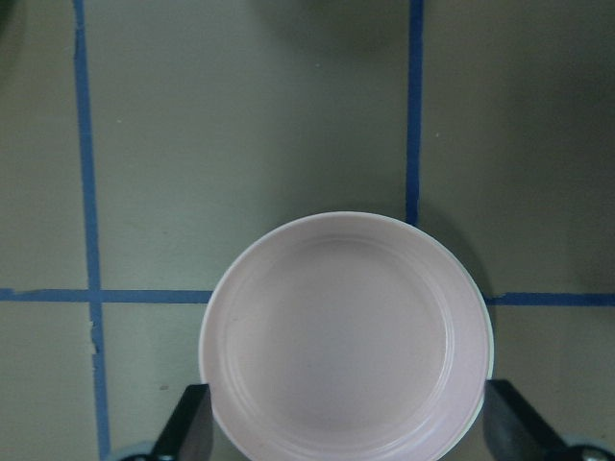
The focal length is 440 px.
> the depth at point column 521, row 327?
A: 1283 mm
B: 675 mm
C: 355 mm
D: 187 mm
C
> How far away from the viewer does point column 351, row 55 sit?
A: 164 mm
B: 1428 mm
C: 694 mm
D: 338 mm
D
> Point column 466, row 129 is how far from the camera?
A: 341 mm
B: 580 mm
A
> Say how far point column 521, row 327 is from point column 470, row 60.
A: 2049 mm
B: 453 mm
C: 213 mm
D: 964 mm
C
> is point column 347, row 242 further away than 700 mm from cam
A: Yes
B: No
B
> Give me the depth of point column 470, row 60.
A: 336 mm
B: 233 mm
A
